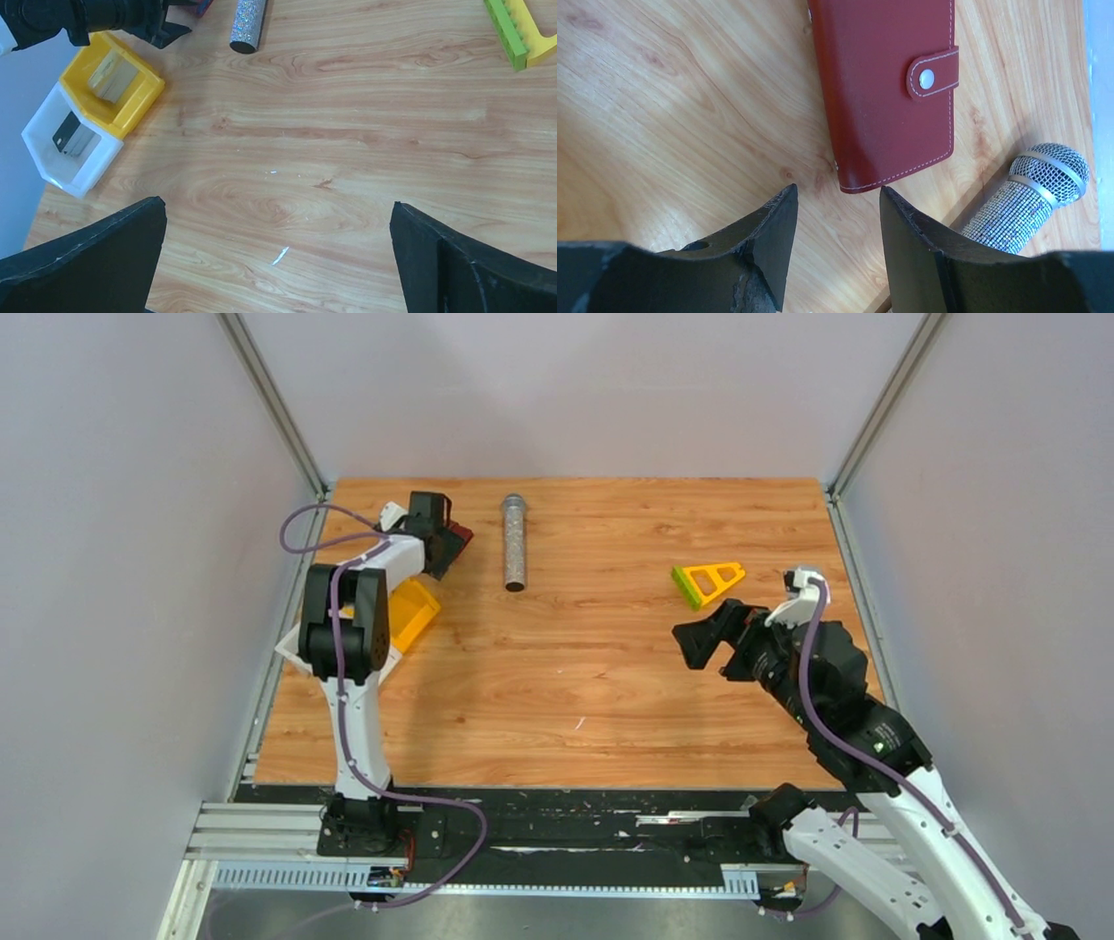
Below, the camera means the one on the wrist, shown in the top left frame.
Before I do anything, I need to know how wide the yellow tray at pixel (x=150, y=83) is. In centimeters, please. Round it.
The real width of the yellow tray at pixel (x=150, y=83) is roughly 13 centimeters.
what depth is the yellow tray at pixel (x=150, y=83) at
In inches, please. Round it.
Measured from the camera, the yellow tray at pixel (x=150, y=83) is 24 inches away.
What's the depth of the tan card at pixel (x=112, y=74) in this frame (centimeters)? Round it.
The camera sees the tan card at pixel (x=112, y=74) at a depth of 67 centimeters.
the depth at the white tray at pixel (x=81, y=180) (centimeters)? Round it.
The camera is separated from the white tray at pixel (x=81, y=180) by 62 centimeters.
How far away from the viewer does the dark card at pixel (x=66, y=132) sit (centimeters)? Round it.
The z-distance from the camera to the dark card at pixel (x=66, y=132) is 69 centimeters.
